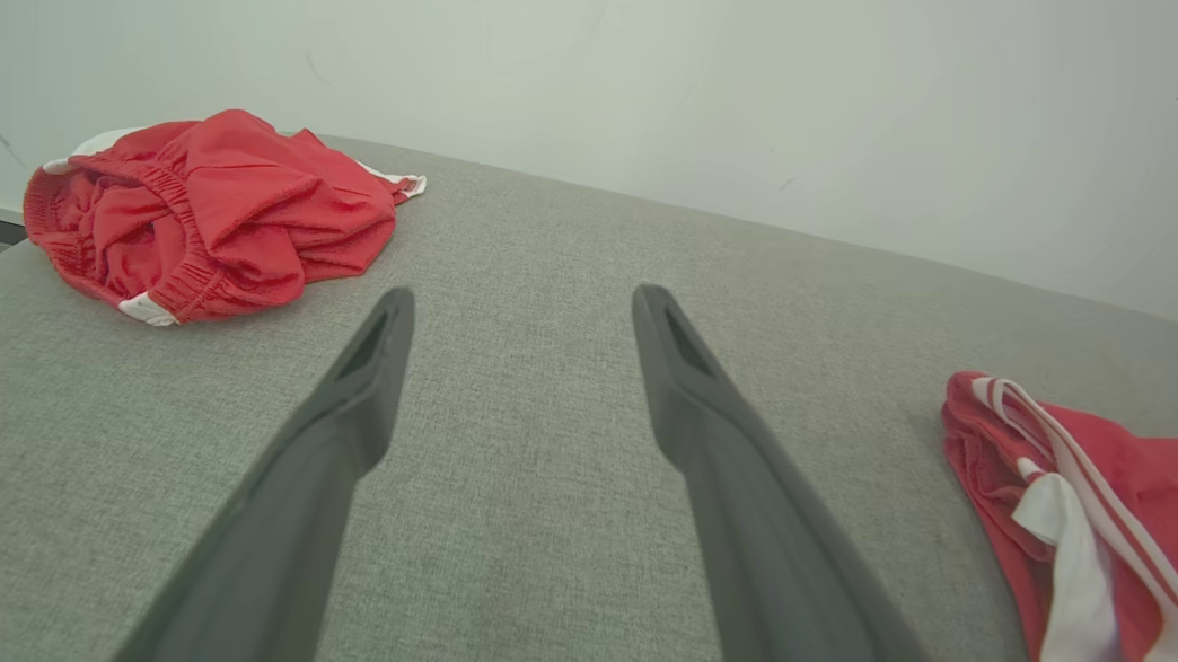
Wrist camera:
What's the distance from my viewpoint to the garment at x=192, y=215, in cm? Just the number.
27.7
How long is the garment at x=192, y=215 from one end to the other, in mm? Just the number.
227
